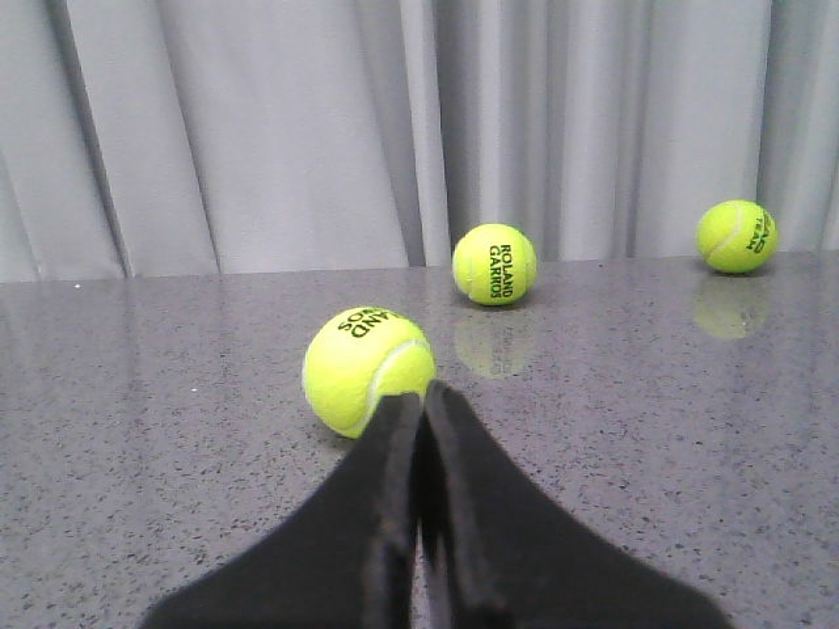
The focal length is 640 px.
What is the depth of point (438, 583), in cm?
9.2
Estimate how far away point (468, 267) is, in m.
0.512
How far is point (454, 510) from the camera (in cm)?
7.9
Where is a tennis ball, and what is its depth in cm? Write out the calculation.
Position in the image: (369, 354)
Endpoints: (308, 399), (419, 330)
Size in pixels = sqrt((419 - 308)**2 + (399 - 330)**2) = 131 px
True size ~ 6.6 cm
Distance from the camera = focal length * true size / size in pixels = 640 * 6.6 / 131 = 32.2 cm
